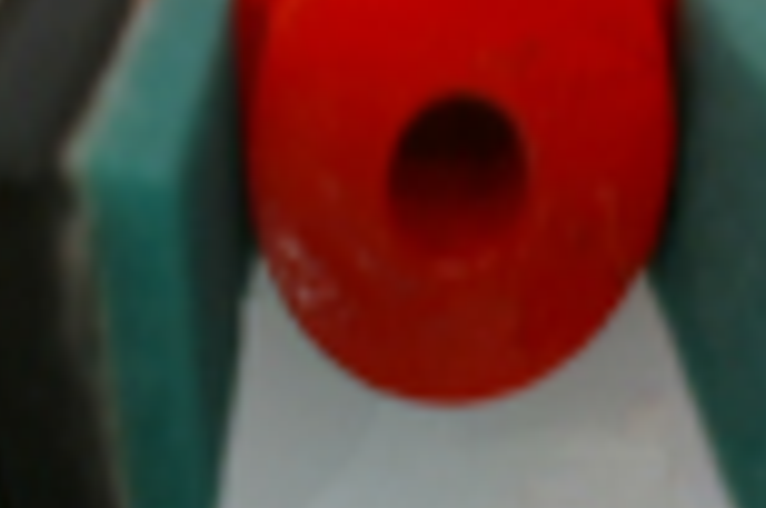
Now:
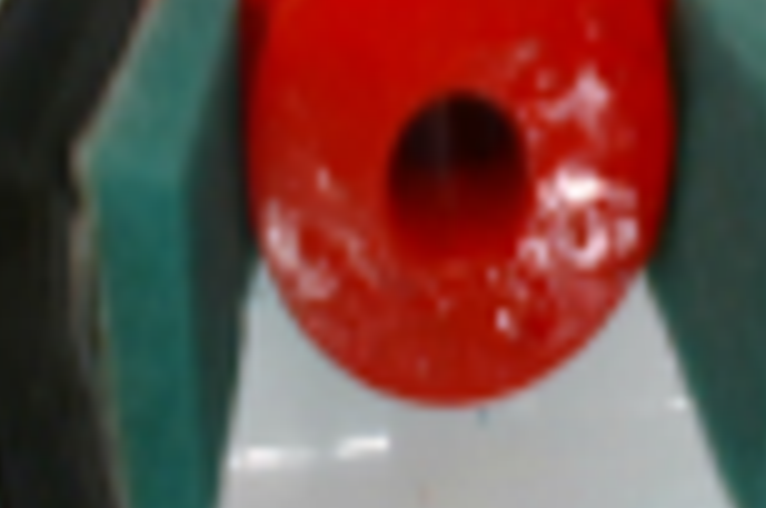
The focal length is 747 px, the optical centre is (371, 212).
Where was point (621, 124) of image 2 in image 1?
moved
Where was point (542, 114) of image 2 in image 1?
moved
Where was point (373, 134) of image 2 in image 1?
moved
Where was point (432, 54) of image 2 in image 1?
moved
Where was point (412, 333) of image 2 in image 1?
moved
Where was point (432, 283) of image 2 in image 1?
moved
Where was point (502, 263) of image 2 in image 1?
moved
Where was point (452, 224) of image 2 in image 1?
moved
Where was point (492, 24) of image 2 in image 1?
moved
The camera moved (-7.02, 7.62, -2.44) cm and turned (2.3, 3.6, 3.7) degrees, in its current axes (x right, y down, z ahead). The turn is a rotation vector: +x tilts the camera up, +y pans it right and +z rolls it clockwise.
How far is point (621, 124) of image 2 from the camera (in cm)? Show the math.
In image 1: it moved, so can't triangulate
Depth by eye ≈ 10.1 cm
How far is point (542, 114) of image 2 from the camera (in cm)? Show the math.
In image 1: it moved, so can't triangulate
Depth by eye ≈ 9.9 cm
